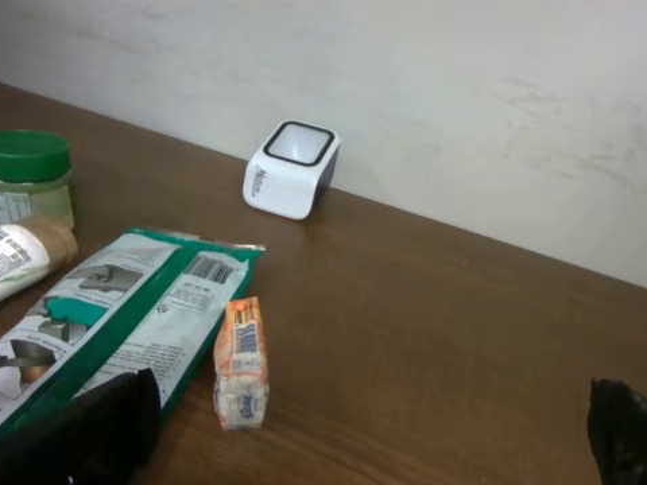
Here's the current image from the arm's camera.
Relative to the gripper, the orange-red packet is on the left.
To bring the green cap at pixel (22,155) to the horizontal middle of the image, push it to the right.
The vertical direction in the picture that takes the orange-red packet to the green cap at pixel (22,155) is up.
